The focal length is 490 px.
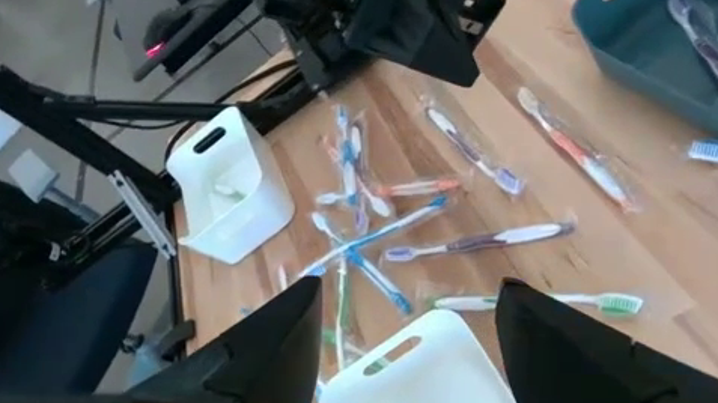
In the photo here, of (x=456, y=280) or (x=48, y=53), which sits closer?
(x=456, y=280)

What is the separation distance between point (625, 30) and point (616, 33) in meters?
0.011

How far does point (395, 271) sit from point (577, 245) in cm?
18.1

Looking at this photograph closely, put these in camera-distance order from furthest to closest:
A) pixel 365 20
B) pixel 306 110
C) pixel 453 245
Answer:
1. pixel 306 110
2. pixel 453 245
3. pixel 365 20

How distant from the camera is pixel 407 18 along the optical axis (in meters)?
0.285

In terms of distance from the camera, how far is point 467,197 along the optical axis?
1.692ft

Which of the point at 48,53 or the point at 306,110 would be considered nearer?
the point at 306,110

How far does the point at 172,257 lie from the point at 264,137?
0.229 metres

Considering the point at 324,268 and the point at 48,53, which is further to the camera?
the point at 48,53

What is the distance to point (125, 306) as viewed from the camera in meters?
1.322

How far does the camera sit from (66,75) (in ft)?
11.425

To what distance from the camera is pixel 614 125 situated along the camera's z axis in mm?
471

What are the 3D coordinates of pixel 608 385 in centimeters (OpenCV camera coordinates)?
(3.3, 2.5, 6.4)

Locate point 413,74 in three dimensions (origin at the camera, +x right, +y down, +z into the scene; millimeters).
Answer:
(74, -172, 664)

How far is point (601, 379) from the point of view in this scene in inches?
2.58

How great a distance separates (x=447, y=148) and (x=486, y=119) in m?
0.055

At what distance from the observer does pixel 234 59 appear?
2709 mm

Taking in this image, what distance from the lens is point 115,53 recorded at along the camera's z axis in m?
3.359

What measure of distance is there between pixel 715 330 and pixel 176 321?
0.593 metres

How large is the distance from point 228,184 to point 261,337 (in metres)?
0.679

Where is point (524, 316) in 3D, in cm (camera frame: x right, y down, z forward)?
(3.0, 2.1, 8.8)

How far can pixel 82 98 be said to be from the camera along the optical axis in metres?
0.656

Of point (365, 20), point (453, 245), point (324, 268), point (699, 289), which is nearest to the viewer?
point (365, 20)
